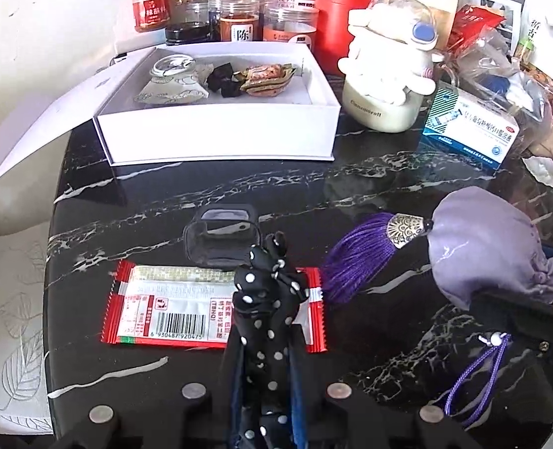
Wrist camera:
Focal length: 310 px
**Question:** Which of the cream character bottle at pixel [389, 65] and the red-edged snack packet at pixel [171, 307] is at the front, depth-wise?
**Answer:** The red-edged snack packet

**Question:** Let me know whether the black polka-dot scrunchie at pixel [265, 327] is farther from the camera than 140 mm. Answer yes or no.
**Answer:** No

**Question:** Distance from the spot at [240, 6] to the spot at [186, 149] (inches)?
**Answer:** 10.9 in

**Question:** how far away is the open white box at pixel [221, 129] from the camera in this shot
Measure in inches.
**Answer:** 10.3 in

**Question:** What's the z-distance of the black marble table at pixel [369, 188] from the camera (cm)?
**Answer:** 27.4 cm

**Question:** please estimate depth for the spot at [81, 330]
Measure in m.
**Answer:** 0.166 m

